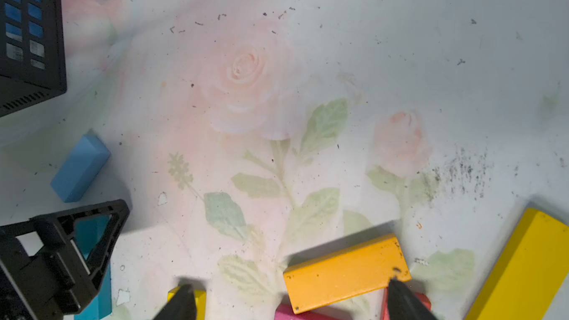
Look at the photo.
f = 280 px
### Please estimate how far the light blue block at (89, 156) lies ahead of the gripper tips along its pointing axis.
7.0 inches.

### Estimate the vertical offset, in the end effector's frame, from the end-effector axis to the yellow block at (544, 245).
Down by 2.2 inches.

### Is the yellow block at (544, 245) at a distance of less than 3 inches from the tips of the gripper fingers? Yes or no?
No.

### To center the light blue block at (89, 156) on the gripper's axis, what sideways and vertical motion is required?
Left by 7.8 inches / down by 2.4 inches.

